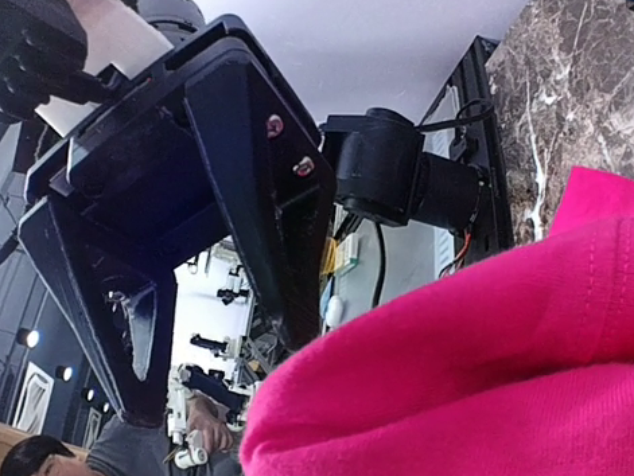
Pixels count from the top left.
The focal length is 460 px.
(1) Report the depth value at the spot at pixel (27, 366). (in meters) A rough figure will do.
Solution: 3.65 m
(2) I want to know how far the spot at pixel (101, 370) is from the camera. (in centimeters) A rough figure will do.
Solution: 12 cm
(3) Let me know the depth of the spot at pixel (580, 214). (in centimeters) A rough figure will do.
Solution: 24 cm
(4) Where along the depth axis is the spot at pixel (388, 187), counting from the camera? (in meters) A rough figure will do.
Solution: 0.35 m
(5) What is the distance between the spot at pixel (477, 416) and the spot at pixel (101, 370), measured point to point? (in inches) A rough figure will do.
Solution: 4 in
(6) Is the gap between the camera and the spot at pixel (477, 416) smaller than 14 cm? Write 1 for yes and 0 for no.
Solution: 1
